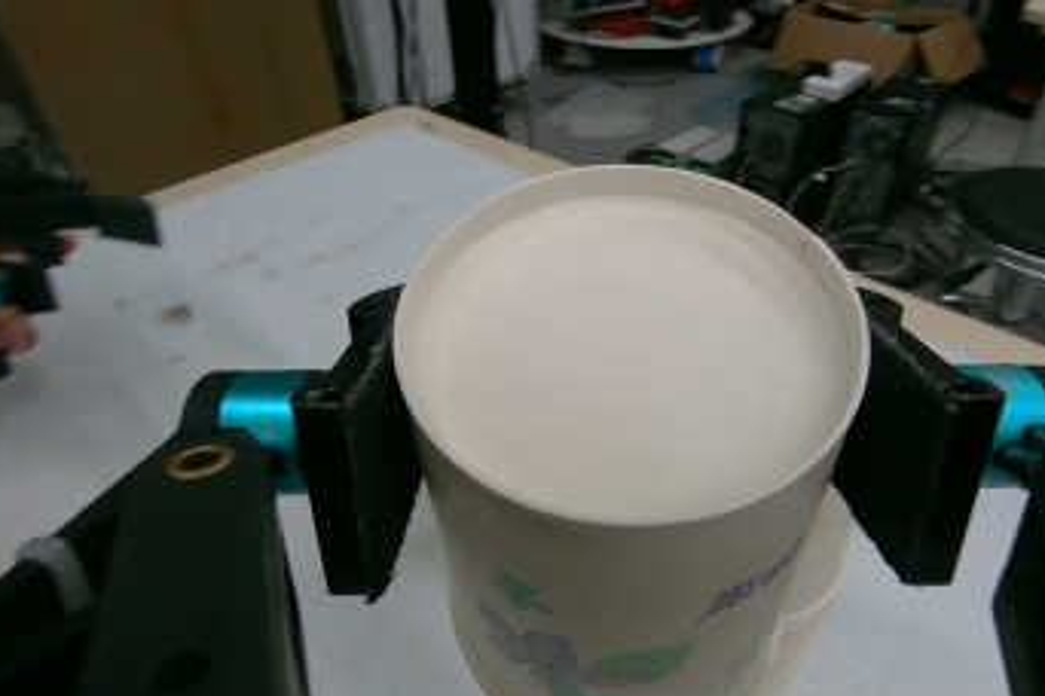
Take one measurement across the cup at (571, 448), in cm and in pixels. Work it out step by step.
Real size ≈ 4.8 cm
Opposite edges: (420, 448), (838, 448)
Size in pixels = 838 - 420 = 418 px
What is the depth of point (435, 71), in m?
2.005
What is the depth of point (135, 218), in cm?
37.1
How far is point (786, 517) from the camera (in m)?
0.077
